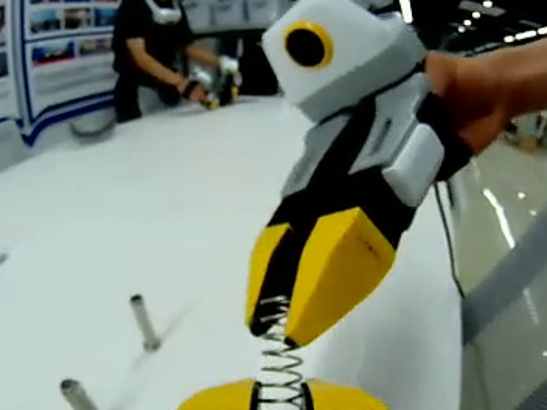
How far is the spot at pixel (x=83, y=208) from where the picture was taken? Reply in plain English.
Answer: Along the camera's viewing axis, the spot at pixel (x=83, y=208) is 51.4 cm out.
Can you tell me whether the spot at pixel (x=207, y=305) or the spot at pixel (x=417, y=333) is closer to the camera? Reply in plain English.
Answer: Between the spot at pixel (x=207, y=305) and the spot at pixel (x=417, y=333), the one closer to the camera is the spot at pixel (x=417, y=333).
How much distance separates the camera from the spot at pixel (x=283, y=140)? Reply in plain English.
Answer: Along the camera's viewing axis, the spot at pixel (x=283, y=140) is 88.9 cm out.
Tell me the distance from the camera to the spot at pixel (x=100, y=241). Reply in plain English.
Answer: The distance from the camera to the spot at pixel (x=100, y=241) comes out to 41.8 cm.
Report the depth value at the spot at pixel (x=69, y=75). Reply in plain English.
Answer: From the viewpoint of this photo, the spot at pixel (x=69, y=75) is 191.6 cm away.
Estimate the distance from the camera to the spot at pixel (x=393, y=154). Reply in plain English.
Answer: The photo places the spot at pixel (x=393, y=154) at a depth of 11.6 cm.
